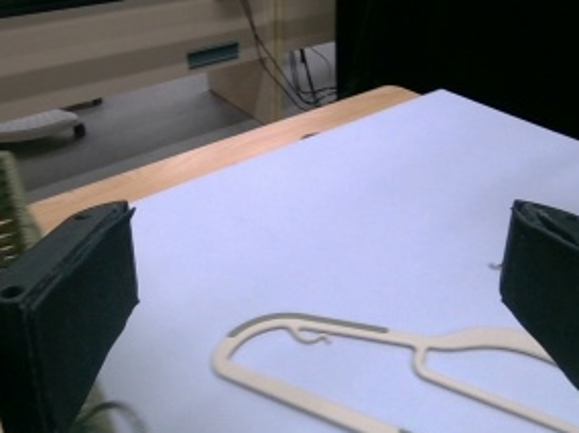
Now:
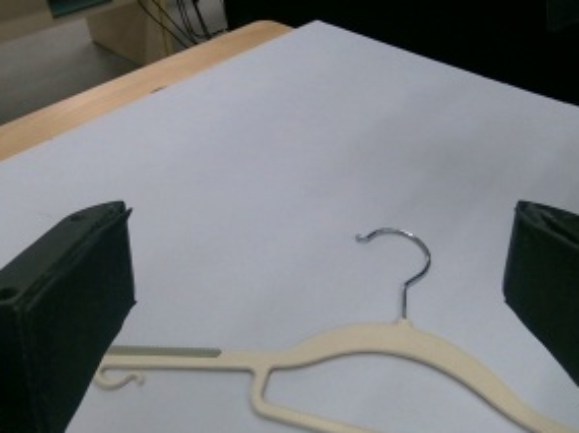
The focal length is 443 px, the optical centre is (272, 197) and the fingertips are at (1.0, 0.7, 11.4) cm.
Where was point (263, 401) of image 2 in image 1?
[424, 369]
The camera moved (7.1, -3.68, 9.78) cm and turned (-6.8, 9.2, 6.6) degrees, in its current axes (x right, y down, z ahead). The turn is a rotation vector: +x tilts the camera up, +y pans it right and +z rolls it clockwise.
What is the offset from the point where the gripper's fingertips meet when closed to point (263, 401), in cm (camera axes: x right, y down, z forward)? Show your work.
Match in image 1: (424, 369)
Lens distortion: small
Corrected for the turn = (424, 369) rotated by (6.8, -9.2, -6.6) degrees = (358, 292)
Parallax in y = 292 - 401 = -109 px
Pixels from centre = 292 - 197 = 95 px
Depth = (focal length * move down - pixels from centre * move ahead) / parallax = (443 * (-3.68) - 95 * 9.78) / (-109) = (-1630.24 - 929.1) / (-109) = -2559.34 / (-109) = 23.5 cm
Right of the camera = (x - centre x) * depth / focal length = (263 - 272) * 23.5 / 443 = -0.5 cm
Down from the camera = (y - centre y) * depth / focal length = (401 - 197) * 23.5 / 443 = 10.8 cm
From the fingertips = (right, down, depth) - fingertips = (-0.5, 10.8, 23.5) - (1.0, 0.7, 11.4) = (-1.5, 10.1, 12.1) cm
Between the fingers? no
